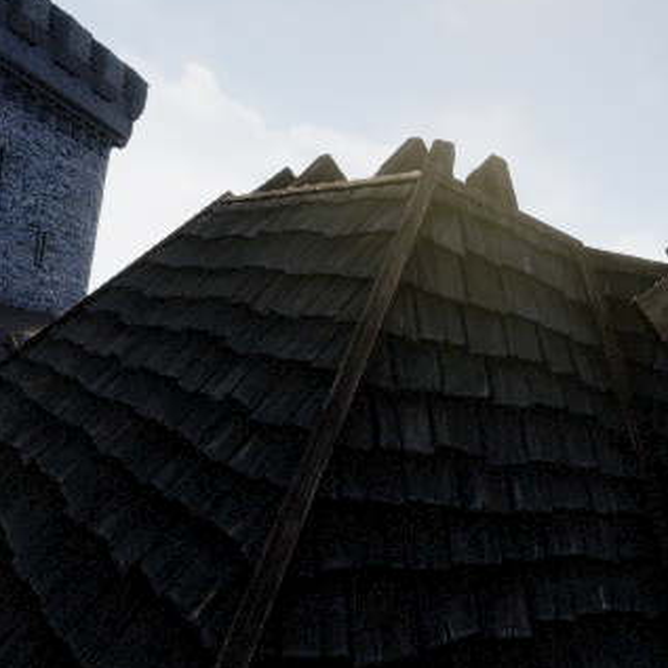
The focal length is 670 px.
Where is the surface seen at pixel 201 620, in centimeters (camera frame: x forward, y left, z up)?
(232, 45, -99)

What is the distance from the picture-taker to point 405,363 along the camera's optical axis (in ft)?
10.5

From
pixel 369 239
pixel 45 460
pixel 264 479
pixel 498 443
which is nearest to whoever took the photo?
pixel 264 479

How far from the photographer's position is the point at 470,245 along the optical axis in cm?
397

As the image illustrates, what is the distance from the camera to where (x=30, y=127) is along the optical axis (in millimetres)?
30987

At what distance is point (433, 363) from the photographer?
3.31 meters

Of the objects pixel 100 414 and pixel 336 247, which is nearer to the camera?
pixel 336 247

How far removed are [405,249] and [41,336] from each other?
4.49 meters

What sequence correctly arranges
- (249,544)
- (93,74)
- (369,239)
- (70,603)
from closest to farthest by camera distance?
(249,544), (70,603), (369,239), (93,74)

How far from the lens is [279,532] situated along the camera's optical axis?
238 cm

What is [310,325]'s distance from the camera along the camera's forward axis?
3.60 meters

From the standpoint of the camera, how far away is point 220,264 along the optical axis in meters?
5.26

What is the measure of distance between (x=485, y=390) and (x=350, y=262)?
3.38 feet

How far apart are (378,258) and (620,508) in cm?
198

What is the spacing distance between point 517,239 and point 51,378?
3748mm

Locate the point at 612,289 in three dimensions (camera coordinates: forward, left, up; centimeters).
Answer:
(468, -200, 33)

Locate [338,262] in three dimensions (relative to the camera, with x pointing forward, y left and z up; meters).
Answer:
(3.93, -0.05, 0.38)

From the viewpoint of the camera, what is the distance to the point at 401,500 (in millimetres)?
2751

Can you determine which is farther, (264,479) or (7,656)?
(7,656)

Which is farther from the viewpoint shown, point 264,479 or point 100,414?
point 100,414

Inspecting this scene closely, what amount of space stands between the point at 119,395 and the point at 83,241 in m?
32.5

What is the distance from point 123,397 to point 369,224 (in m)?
1.82

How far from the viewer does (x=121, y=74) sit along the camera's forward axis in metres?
34.3
